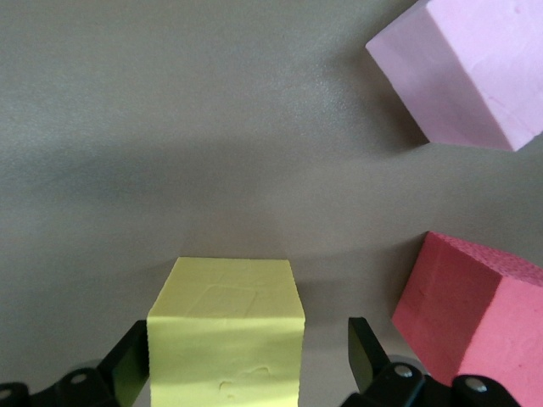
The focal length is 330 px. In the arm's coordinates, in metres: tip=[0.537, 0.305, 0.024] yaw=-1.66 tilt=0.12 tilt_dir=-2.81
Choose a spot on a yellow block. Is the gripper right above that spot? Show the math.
Yellow block: pixel (224, 335)
Spot straight below the gripper: (252, 324)
Offset right in the picture ≈ -0.011 m
Offset up in the picture ≈ 0.017 m, after correcting for the viewing angle (in raw pixels, the point is below the landing spot)
Picture right, in the arm's axes = (cos(yaw), sin(yaw)) = (cos(-1.66), sin(-1.66)) = (-0.089, -0.996)
Picture up, in the arm's axes = (-sin(yaw), cos(yaw)) = (0.996, -0.089)
Move = offset right × picture right + offset up × picture up = -0.011 × (-0.089, -0.996) + 0.017 × (0.996, -0.089) = (0.018, 0.009) m
Goal = tip + move = (0.537, 0.305) + (0.018, 0.009) = (0.555, 0.314) m
Length of the move = √(0.018² + 0.009²) = 0.02012 m
Lined up (within 0.02 m)? 0.02012 ≥ 0.02, so no
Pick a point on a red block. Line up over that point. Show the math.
Red block: pixel (475, 305)
Spot straight below the gripper: (252, 324)
Offset right in the picture ≈ 0.099 m
Offset up in the picture ≈ 0.018 m
Picture right, in the arm's axes = (cos(yaw), sin(yaw)) = (cos(-1.66), sin(-1.66)) = (-0.089, -0.996)
Picture up, in the arm's axes = (-sin(yaw), cos(yaw)) = (0.996, -0.089)
Move = offset right × picture right + offset up × picture up = 0.099 × (-0.089, -0.996) + 0.018 × (0.996, -0.089) = (0.009, -0.100) m
Goal = tip + move = (0.537, 0.305) + (0.009, -0.100) = (0.546, 0.205) m
Length of the move = √(0.009² + (-0.100)²) = 0.100 m
Lined up before the move (within 0.02 m)? 0.100 ≥ 0.02, so no
